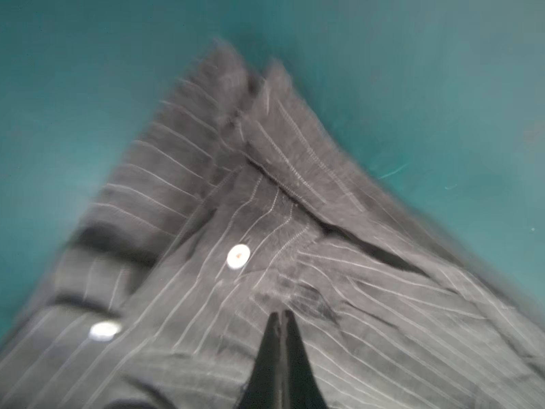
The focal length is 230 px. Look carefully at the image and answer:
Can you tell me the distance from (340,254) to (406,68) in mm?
104

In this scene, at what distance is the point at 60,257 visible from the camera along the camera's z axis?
0.403 feet

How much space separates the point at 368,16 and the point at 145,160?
12.8 cm

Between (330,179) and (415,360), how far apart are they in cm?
16.8

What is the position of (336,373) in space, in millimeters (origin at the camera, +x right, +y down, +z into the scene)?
(48, 117, 170)

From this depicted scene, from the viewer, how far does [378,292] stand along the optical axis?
15.6cm

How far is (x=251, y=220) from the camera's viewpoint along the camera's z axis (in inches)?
4.84

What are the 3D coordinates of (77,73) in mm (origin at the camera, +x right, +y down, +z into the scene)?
(-84, -53, 100)

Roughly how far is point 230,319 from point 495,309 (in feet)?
0.713

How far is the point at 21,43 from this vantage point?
0.310 ft

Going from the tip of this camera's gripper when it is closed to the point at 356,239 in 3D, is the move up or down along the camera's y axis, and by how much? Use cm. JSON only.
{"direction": "up", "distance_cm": 2.9}

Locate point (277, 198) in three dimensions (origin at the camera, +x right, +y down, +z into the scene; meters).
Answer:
(0.003, -0.003, 0.124)

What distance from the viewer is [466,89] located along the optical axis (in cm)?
12.8

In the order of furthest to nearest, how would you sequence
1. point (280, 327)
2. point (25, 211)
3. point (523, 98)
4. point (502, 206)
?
1. point (502, 206)
2. point (523, 98)
3. point (25, 211)
4. point (280, 327)

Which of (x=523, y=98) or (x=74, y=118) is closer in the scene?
(x=74, y=118)

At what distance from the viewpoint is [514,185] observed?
0.155 metres

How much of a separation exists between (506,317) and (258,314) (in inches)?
8.55

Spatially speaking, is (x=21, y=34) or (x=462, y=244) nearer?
(x=21, y=34)

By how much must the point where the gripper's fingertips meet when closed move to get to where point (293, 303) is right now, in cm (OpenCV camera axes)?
(1.1, 0.8, 4.8)

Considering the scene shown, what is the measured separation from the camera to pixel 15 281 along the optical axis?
0.123 metres

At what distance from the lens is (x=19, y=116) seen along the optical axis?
10.2 cm

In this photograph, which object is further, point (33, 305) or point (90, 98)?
point (33, 305)

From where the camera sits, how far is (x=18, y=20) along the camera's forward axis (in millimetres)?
92

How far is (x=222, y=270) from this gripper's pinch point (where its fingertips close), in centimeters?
4.7

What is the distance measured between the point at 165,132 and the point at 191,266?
65mm

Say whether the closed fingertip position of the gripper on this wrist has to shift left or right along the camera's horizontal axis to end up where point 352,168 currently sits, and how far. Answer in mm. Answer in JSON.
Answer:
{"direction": "right", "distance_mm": 44}

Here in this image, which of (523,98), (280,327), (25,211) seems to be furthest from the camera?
(523,98)
